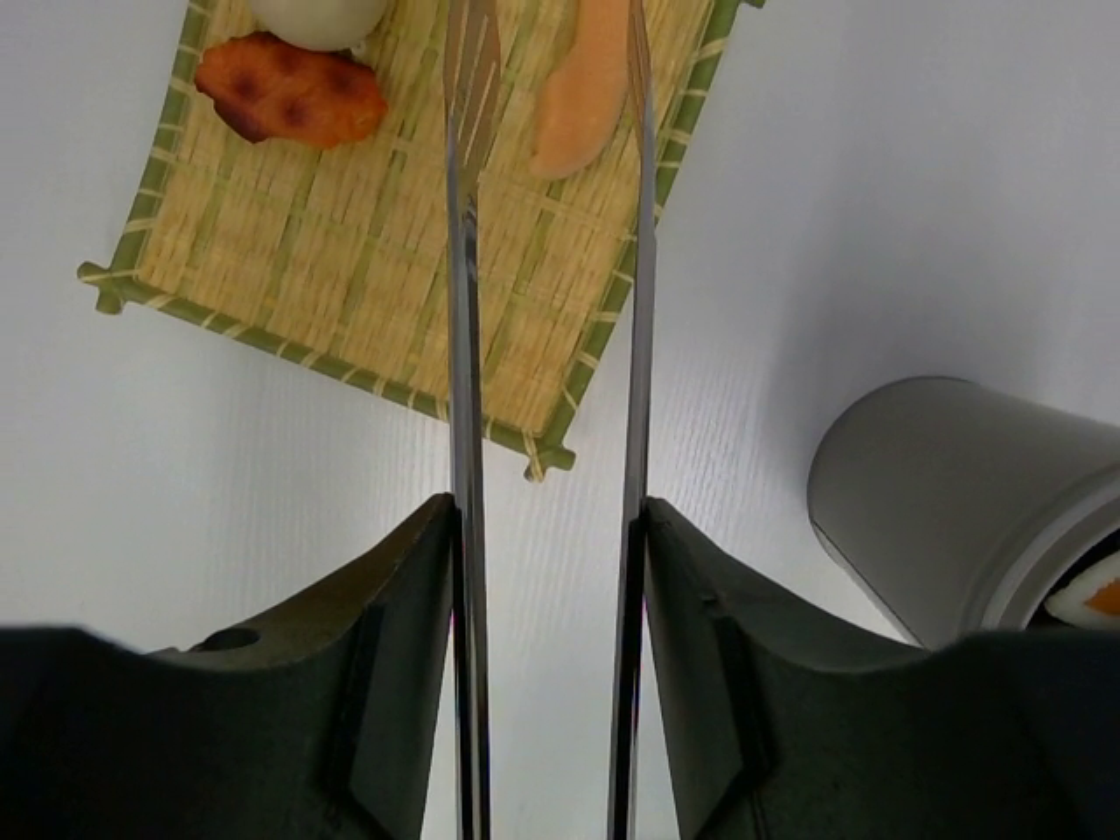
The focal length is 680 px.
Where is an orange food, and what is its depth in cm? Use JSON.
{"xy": [273, 88], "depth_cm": 26.8}
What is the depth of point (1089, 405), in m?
0.305
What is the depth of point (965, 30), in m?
0.275
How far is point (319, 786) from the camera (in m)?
0.066
